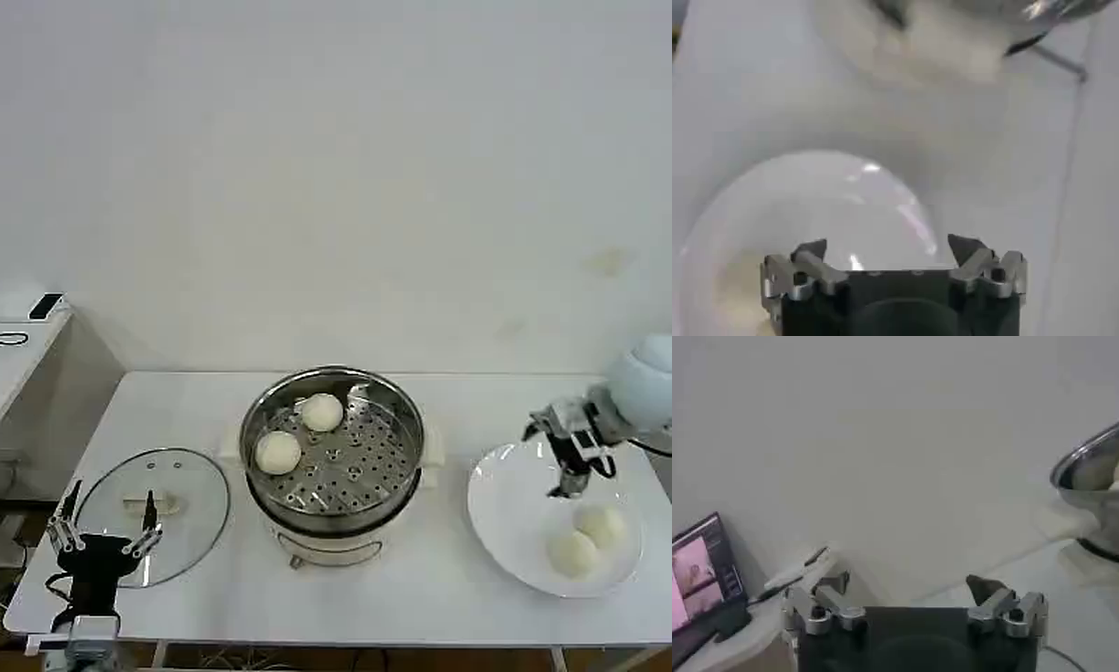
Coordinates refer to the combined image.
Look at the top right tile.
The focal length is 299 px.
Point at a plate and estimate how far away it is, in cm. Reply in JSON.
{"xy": [809, 210], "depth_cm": 36.8}
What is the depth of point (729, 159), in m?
0.350
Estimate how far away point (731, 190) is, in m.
0.329
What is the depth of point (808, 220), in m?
0.369
